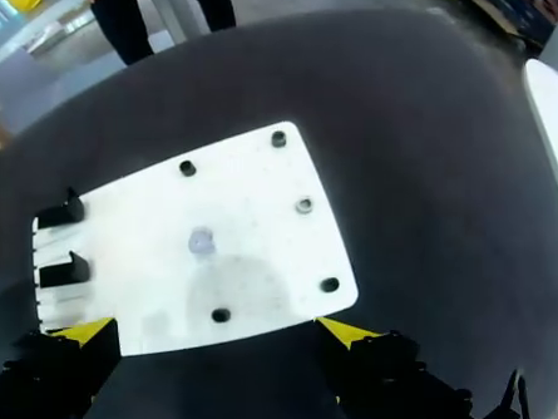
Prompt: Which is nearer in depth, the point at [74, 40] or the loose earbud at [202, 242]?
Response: The loose earbud at [202, 242].

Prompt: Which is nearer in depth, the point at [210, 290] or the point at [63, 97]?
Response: The point at [210, 290].

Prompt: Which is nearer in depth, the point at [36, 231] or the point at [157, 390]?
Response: The point at [157, 390].

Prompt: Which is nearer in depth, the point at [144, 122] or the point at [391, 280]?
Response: The point at [391, 280].

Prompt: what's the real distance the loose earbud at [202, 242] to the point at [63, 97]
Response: About 1.829 metres.

